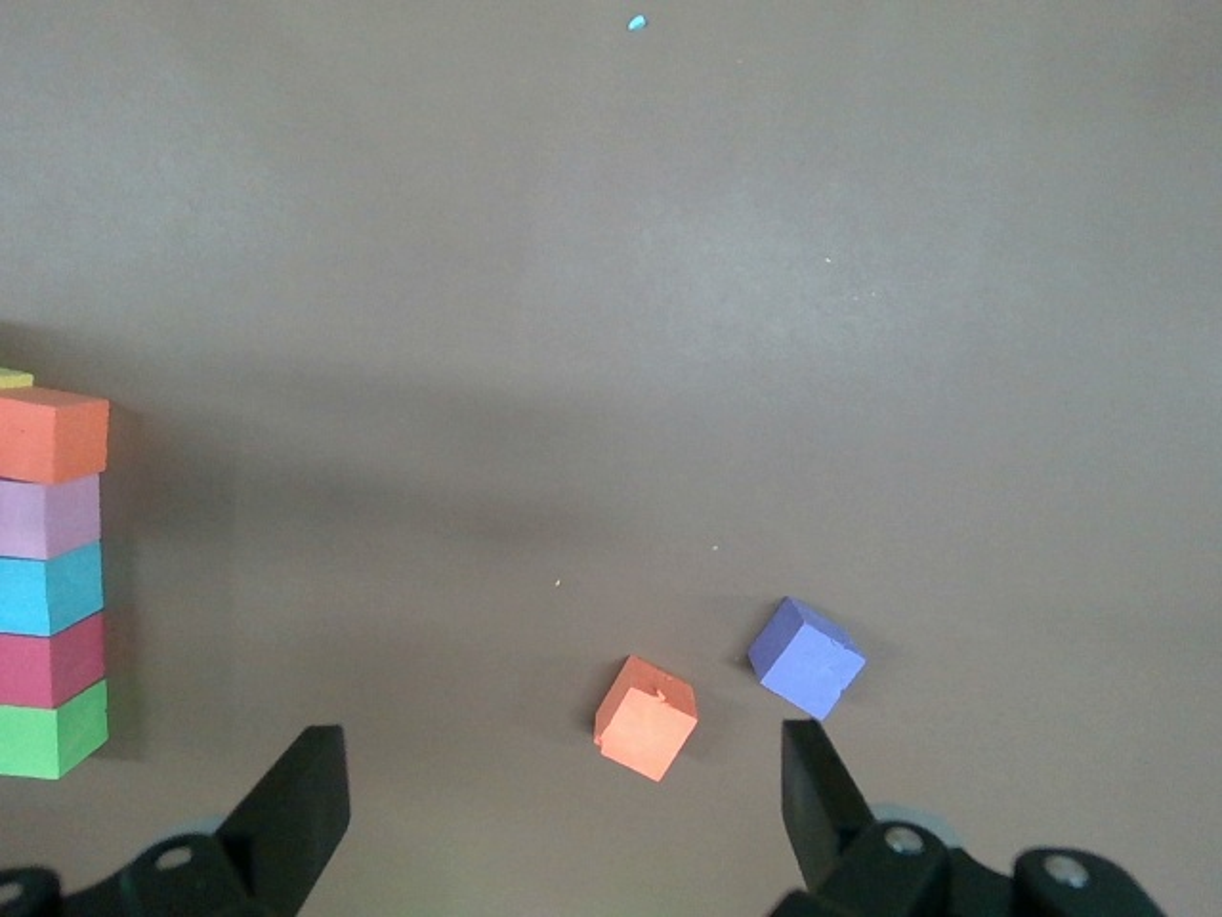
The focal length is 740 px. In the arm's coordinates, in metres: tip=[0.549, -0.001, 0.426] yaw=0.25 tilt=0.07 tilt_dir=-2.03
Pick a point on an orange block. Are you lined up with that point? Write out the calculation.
Orange block: at (646, 717)
Spot straight below the gripper: (620, 447)
Offset right in the picture ~ 0.020 m
Offset up in the picture ~ -0.200 m
Picture right, in the arm's axes = (cos(yaw), sin(yaw)) = (cos(0.25), sin(0.25)) = (0.969, 0.247)
Picture up, in the arm's axes = (-sin(yaw), cos(yaw)) = (-0.247, 0.969)
Move = offset right * picture right + offset up * picture up = 0.020 * (0.969, 0.247) + (-0.200) * (-0.247, 0.969) = (0.069, -0.189) m
Goal = tip + move = (0.549, -0.001) + (0.069, -0.189) = (0.618, -0.190) m
Distance to move = sqrt(0.069**2 + (-0.189)**2) = 0.201 m
Lined up (within 0.02 m)? 0.201 >= 0.02, so no
